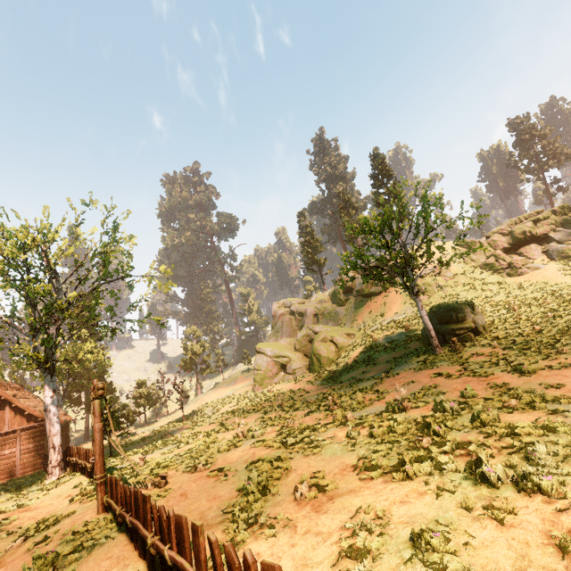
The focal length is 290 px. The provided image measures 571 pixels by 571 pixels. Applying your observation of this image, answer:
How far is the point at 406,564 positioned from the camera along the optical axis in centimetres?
396

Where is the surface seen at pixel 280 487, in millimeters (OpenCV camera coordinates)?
(-130, 5342, 7547)

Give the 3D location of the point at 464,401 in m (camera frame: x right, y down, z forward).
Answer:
(5.88, 3.83, 9.38)

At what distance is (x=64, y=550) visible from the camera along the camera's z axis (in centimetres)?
709

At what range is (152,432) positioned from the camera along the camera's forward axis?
29266 mm

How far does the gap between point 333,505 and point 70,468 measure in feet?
59.5

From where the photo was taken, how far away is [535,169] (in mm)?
49312

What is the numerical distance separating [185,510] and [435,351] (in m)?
14.6

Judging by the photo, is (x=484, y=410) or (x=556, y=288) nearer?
(x=484, y=410)

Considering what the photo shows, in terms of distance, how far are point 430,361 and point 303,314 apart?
96.6ft

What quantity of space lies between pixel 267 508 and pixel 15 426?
98.5 feet

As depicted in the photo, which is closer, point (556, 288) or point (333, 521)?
point (333, 521)

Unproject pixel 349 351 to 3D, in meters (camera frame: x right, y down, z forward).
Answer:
(6.22, 6.40, 27.86)

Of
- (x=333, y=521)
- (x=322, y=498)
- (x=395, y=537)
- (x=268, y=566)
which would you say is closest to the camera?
(x=268, y=566)

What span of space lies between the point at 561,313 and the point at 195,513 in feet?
69.0

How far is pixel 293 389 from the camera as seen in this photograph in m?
25.0

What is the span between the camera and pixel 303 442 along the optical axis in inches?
381

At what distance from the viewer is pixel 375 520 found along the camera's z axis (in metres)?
5.04

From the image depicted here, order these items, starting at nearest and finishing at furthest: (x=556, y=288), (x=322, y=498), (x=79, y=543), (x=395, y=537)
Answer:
(x=395, y=537)
(x=322, y=498)
(x=79, y=543)
(x=556, y=288)

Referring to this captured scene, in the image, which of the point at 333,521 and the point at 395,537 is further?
the point at 333,521

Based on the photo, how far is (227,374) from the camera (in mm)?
67812

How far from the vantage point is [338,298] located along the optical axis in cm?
4069

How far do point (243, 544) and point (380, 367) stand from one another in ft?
50.7
